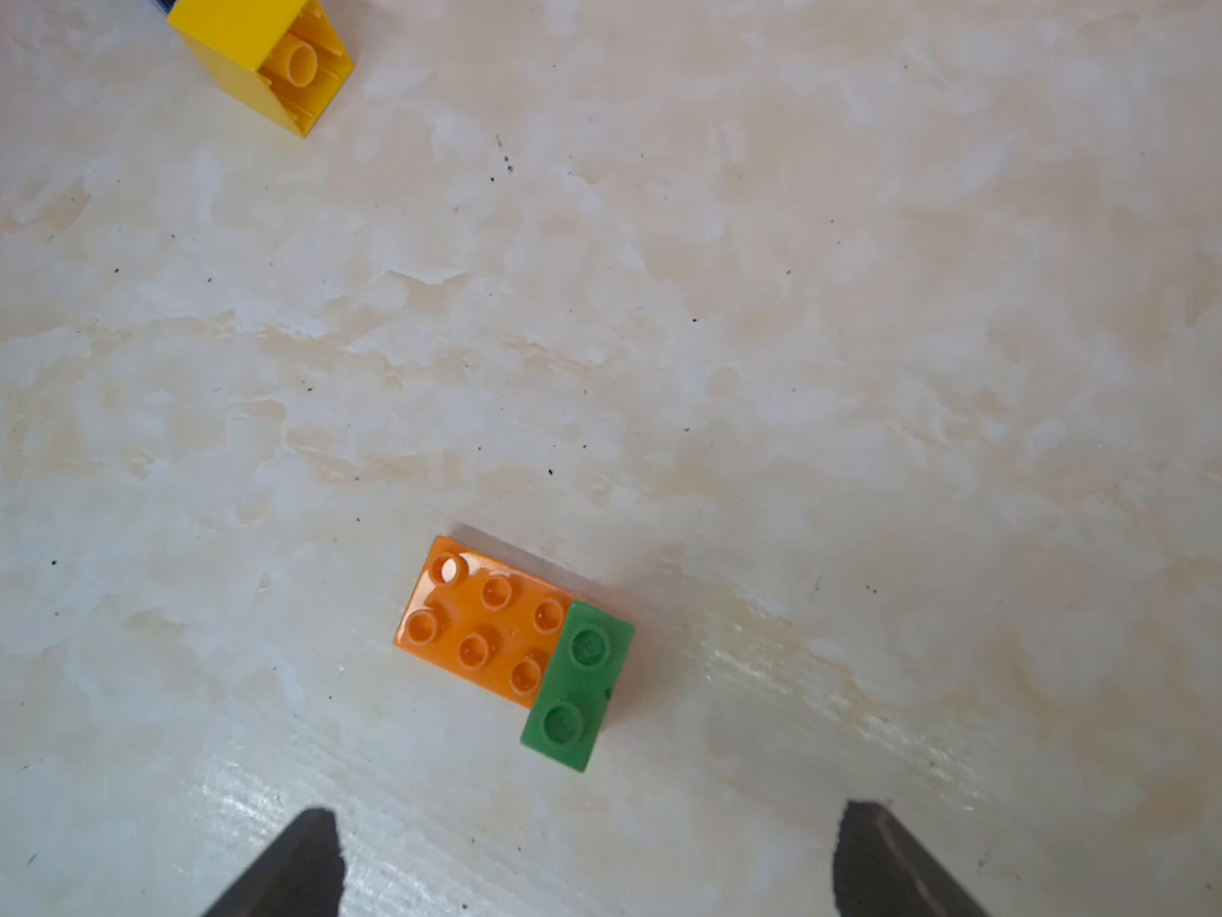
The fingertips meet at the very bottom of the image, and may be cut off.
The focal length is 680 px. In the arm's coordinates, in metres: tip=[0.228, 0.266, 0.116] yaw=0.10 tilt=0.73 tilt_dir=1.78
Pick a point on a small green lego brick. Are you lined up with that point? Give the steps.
Small green lego brick: at (580, 678)
Where the gripper would land, going straight down: (618, 751)
Offset right in the picture ≈ -0.006 m
Offset up in the picture ≈ 0.020 m
Picture right, in the arm's axes = (cos(yaw), sin(yaw)) = (cos(0.10), sin(0.10)) = (0.995, 0.100)
Picture up, in the arm's axes = (-sin(yaw), cos(yaw)) = (-0.100, 0.995)
Move = offset right × picture right + offset up × picture up = -0.006 × (0.995, 0.100) + 0.020 × (-0.100, 0.995) = (-0.008, 0.019) m
Target = tip + move = (0.228, 0.266) + (-0.008, 0.019) = (0.220, 0.285) m
Distance to move = √((-0.008)² + 0.019²) = 0.021 m
Lined up (within 0.02 m)? 0.021 ≥ 0.02, so no
